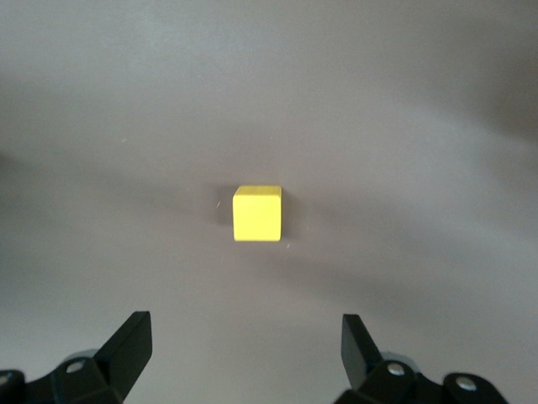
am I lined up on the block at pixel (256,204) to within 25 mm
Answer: no
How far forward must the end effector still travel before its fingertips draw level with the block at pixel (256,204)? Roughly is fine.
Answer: Something like 7 in.
